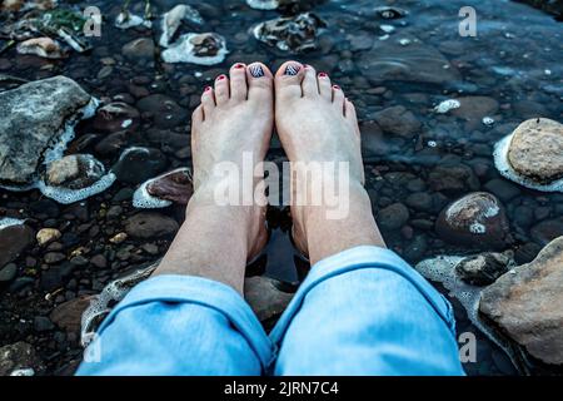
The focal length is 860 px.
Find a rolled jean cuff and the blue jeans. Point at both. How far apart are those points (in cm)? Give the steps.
Rolled jean cuff: pixel (362, 263), depth ≈ 86.5 cm
Blue jeans: pixel (307, 333), depth ≈ 81.3 cm
Offset in the image plane ≈ 8.5 cm
Depth offset = 86.5 - 81.3 = 5.2 cm
Distance = √(offset in the image plane² + depth offset²) = √(8.5² + 5.2²) = 10.0 cm
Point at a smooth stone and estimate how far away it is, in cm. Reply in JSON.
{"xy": [474, 222], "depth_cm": 107.3}
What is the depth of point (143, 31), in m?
1.395
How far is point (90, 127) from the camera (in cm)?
122.4
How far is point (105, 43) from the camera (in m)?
1.372
